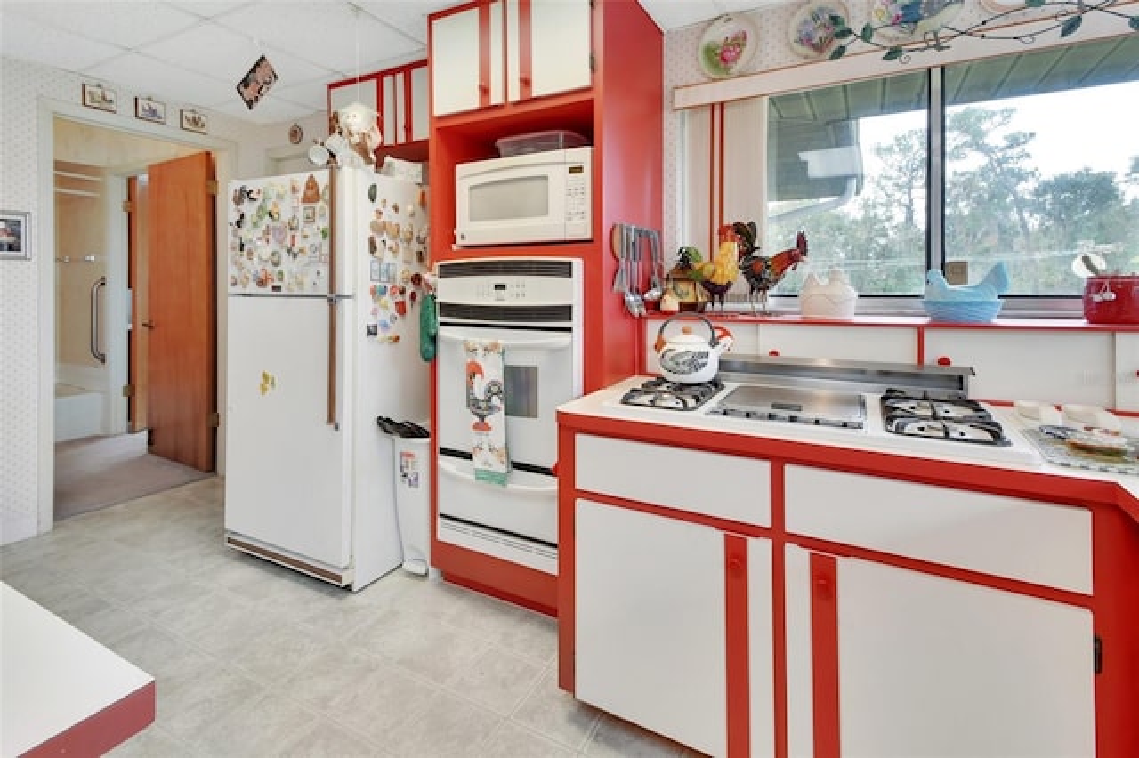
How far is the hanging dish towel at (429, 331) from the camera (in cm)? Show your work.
Opposite edges: (428, 292), (428, 362)
True span ≈ 28.4 cm
Span in the image = 362 - 292 = 70 px
Focal length ≈ 580 px
Depth = focal length × true span / span in the image = 580 × 28.4 / 70 = 235.3 cm
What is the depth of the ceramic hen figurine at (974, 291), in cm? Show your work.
Opposite edges: (924, 290), (1009, 279)
True span ≈ 26.8 cm
Span in the image = √((1009 - 924)² + (290 - 279)²) = 86 px
Depth = focal length × true span / span in the image = 580 × 26.8 / 86 = 180.7 cm
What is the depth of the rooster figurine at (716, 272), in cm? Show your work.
Opposite edges: (732, 225), (713, 307)
True span ≈ 32.6 cm
Span in the image = √((732 - 713)² + (307 - 225)²) = 84 px
Depth = focal length × true span / span in the image = 580 × 32.6 / 84 = 225.1 cm
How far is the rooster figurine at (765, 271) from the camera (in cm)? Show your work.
Opposite edges: (754, 222), (754, 309)
True span ≈ 33.5 cm
Span in the image = 309 - 222 = 87 px
Depth = focal length × true span / span in the image = 580 × 33.5 / 87 = 223.3 cm
